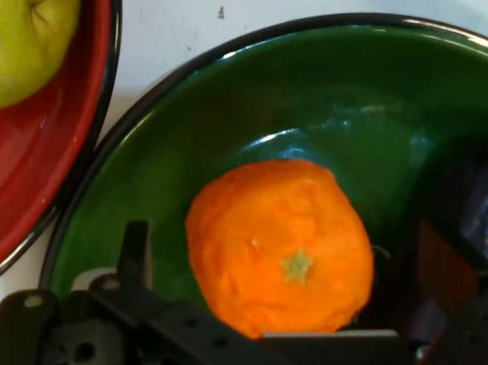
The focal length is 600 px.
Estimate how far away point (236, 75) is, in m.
0.211
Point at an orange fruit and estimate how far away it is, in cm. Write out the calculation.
Position in the image: (282, 257)
Opposite edges: (189, 257), (368, 239)
Size in the image = sqrt((368 - 189)^2 + (257 - 239)^2) = 180 px
True size: about 5.8 cm
Distance = focal length * true size / size in the image = 600 * 5.8 / 180 = 19.3 cm
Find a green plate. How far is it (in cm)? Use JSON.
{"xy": [364, 94], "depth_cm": 22.8}
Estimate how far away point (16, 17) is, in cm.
18.3
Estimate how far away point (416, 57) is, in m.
0.213
